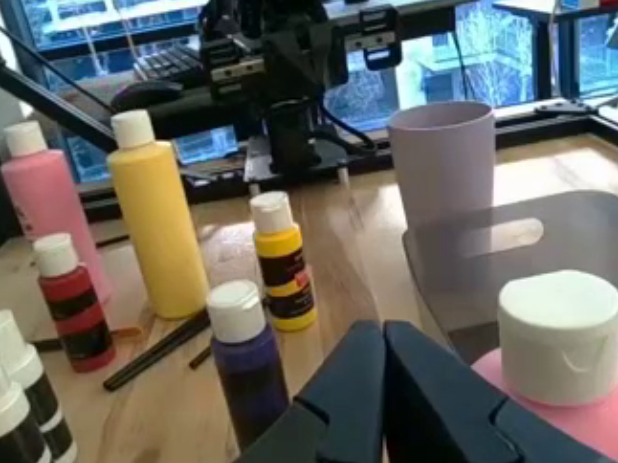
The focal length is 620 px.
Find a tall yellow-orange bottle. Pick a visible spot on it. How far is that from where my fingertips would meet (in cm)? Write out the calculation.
Where the fingertips would meet: at (391, 339), depth: about 10.9 cm
Tall yellow-orange bottle: at (146, 175), depth: about 45.1 cm
Forward = object depth - fingertip depth = 45.1 - 10.9 = 34.2 cm
Right of the fingertips: about -14.5 cm
Down from the fingertips: about -6.2 cm
Distance = sqrt(forward^2 + right^2 + down^2) = sqrt(34.2^2 + (-14.5)^2 + (-6.2)^2) = 37.7 cm
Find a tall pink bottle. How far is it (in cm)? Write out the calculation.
Location: (39, 180)
Edge pixels: (22, 227), (80, 204)
Size in the image = sqrt((80 - 22)^2 + (227 - 204)^2) = 62 px
Actual size: about 4.9 cm
Distance from the camera = focal length * actual size / size in the image = 620 * 4.9 / 62 = 49.0 cm
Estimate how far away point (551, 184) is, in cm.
63.1
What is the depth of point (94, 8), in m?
3.524
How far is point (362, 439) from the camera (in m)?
0.064
